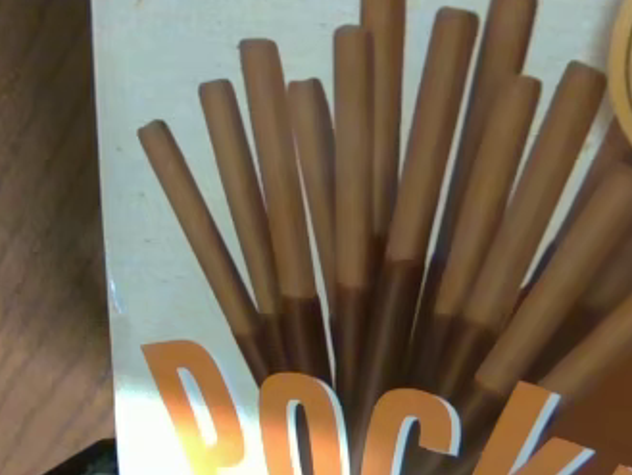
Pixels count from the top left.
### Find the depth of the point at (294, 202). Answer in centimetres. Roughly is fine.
7 centimeters

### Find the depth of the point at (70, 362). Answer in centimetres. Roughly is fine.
11 centimeters

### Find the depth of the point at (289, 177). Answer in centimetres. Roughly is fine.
6 centimeters

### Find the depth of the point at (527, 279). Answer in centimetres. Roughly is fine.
6 centimeters

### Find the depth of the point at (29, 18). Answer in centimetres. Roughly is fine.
9 centimeters

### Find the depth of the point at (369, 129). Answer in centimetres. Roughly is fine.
6 centimeters

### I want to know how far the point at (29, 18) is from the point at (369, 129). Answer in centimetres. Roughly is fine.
6 centimeters

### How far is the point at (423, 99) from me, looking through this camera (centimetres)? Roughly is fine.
6 centimeters

